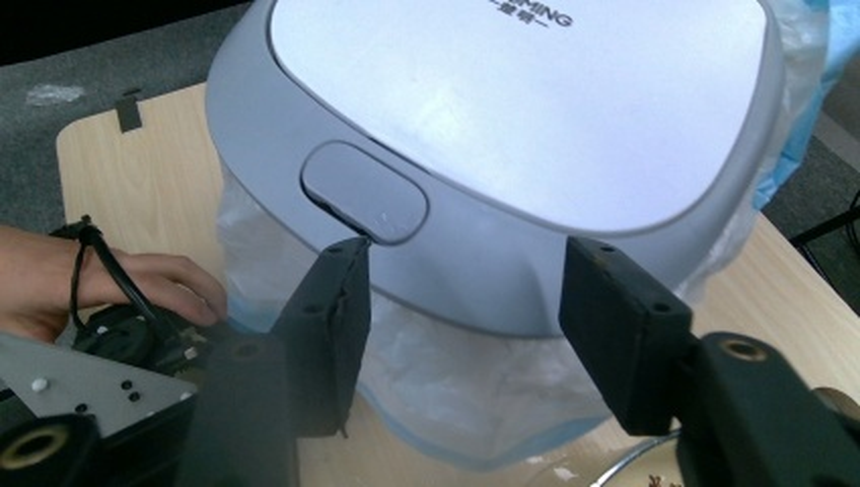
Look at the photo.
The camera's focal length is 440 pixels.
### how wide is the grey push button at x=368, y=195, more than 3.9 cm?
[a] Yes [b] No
b

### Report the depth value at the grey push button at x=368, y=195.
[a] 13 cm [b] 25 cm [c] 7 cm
a

